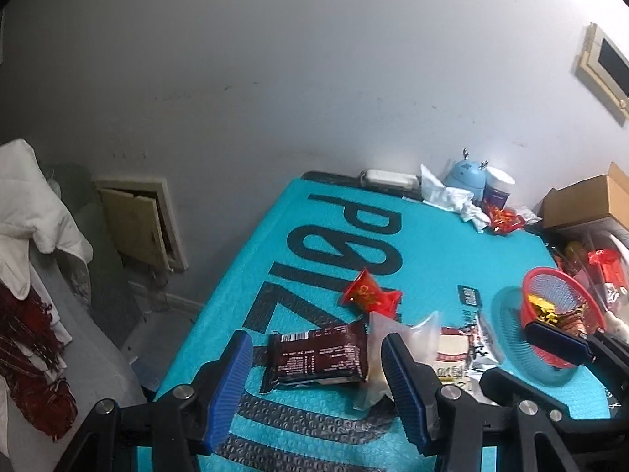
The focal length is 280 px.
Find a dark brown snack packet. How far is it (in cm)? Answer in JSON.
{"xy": [329, 355], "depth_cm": 23.8}
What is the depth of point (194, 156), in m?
0.674
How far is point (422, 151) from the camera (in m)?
0.554
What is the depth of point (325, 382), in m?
0.239
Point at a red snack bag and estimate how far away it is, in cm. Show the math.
Location: (362, 293)
Opposite edges: (349, 285), (398, 302)
Apparent size = √((398 - 349)² + (302 - 285)²) = 52 px
Actual size ≈ 6.2 cm
Distance = focal length × actual size / apparent size = 280 × 6.2 / 52 = 33.4 cm
